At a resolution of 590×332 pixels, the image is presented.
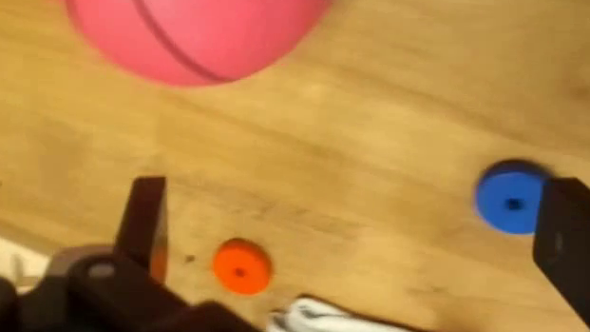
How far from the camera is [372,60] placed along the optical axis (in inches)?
13.49

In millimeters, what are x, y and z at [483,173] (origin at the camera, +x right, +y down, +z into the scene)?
(92, 3, 358)

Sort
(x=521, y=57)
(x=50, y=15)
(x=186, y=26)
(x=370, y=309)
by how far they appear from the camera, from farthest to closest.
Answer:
(x=370, y=309)
(x=50, y=15)
(x=521, y=57)
(x=186, y=26)

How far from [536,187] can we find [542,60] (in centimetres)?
6.2

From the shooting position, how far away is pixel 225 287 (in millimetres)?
463

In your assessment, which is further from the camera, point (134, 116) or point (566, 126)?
point (134, 116)

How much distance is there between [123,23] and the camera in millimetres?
253

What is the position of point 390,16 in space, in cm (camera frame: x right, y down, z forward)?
(4.4, -7.0, 32.8)

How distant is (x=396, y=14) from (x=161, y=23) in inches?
4.89

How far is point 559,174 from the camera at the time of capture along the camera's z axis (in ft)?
1.135

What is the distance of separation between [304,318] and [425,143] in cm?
14.8

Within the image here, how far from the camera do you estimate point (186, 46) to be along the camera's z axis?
0.256m

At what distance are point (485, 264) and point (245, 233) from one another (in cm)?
13.8

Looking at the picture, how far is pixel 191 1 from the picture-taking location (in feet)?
0.798

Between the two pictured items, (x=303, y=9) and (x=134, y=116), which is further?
(x=134, y=116)

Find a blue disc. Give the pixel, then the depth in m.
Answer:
(511,197), 0.351 m

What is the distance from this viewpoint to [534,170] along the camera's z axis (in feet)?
1.131

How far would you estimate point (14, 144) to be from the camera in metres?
0.457
